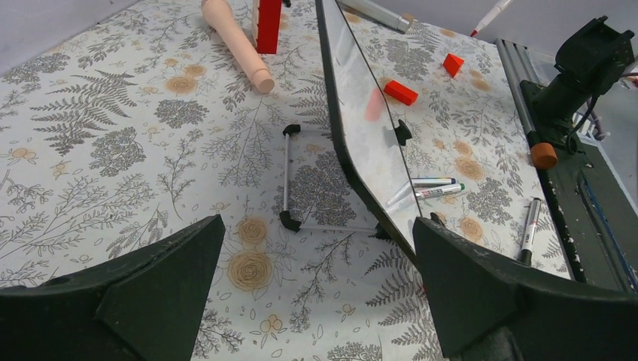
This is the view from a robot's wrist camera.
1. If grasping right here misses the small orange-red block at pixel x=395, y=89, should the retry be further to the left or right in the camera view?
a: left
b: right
b
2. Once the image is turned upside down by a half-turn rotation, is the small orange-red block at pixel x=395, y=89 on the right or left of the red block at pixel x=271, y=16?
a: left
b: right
a
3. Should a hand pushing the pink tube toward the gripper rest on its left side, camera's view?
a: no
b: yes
b
